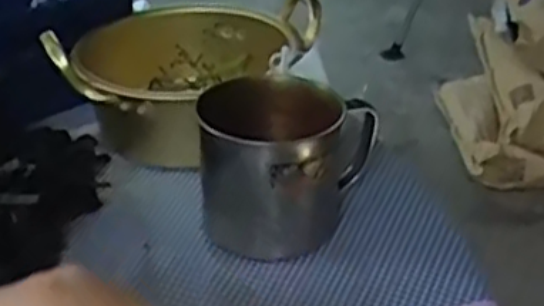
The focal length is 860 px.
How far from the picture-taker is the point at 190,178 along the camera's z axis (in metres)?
0.617

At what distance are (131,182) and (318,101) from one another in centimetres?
16.2

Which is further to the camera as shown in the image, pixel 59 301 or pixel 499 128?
pixel 499 128

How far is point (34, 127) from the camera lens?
72.1cm

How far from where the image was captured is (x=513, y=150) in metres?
2.100

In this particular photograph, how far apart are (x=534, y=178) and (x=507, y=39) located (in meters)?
0.366

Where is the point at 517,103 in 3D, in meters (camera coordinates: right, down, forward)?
(0.610, -0.124, 2.119)

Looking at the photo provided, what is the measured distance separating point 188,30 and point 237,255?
0.235 m

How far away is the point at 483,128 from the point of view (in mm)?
2272

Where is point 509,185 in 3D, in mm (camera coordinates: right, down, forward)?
(591, 82, 2126)

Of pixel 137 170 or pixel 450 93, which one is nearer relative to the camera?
pixel 137 170

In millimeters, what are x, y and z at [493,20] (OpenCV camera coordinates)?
(613, -367, 2366)

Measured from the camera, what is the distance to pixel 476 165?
2157 mm

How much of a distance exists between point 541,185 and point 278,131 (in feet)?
5.461

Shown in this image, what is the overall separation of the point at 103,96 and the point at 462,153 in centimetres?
171.6

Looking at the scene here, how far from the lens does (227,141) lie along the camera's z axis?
511mm

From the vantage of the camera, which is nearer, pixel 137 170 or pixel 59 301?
pixel 59 301

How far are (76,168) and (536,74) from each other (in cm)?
167.5

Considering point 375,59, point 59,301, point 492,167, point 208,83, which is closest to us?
point 59,301

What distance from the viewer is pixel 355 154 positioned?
0.586m

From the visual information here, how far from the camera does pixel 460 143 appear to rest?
2.256 meters

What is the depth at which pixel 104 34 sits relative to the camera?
27.98 inches

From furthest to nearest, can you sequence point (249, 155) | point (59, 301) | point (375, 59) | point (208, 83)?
1. point (375, 59)
2. point (208, 83)
3. point (249, 155)
4. point (59, 301)
